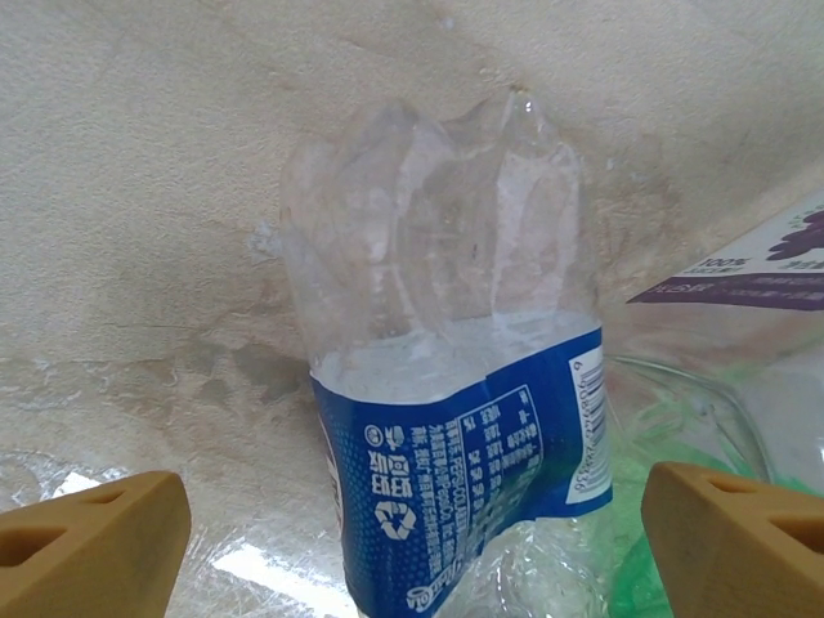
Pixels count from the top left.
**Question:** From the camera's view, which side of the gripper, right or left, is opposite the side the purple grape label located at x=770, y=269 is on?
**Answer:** Left.

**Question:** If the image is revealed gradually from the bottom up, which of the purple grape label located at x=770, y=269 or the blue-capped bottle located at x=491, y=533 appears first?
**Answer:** The blue-capped bottle.

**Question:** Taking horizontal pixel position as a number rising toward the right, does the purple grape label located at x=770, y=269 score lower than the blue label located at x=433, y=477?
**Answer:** No.

